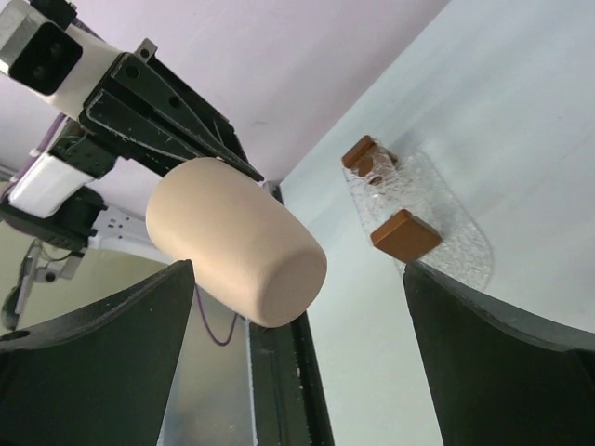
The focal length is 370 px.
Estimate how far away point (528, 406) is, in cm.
6.9
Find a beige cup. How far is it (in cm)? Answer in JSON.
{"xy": [258, 262], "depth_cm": 18.2}
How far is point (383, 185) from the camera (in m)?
0.554
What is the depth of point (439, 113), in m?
0.579
